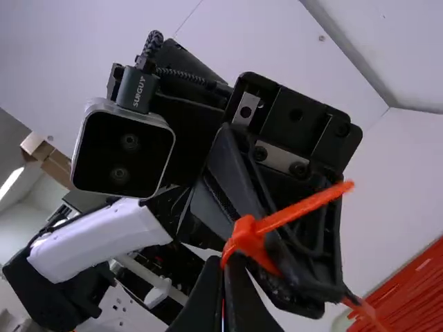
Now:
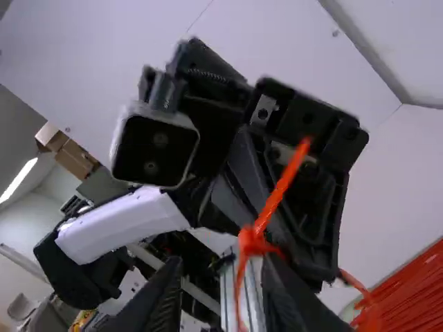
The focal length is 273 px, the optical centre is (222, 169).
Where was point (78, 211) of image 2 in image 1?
[54, 226]
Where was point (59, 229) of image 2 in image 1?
[32, 245]
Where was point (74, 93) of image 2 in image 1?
[57, 100]
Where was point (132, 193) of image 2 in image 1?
[110, 206]
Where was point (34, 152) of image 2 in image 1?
[19, 161]
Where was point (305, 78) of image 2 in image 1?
[293, 83]
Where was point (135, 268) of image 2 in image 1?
[117, 284]
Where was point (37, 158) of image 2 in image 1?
[22, 168]
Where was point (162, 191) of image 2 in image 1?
[141, 204]
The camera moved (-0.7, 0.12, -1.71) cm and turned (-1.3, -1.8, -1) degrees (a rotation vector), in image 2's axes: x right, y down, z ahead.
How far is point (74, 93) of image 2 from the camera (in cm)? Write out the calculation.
In image 1: (57, 100)
Lens distortion: small
Without the rotation = (57, 100) rotated by (1.3, 1.8, 1) degrees = (69, 92)
Shift in x = 69 - 74 = -5 px, too small to triangulate
Depth by eye ≈ 77.7 cm
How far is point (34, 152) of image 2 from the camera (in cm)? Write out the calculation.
In image 1: (19, 161)
Lens distortion: small
Without the rotation = (19, 161) rotated by (1.3, 1.8, 1) degrees = (32, 152)
Shift in x = 32 - 34 = -2 px, too small to triangulate
Depth by eye ≈ 403.4 cm
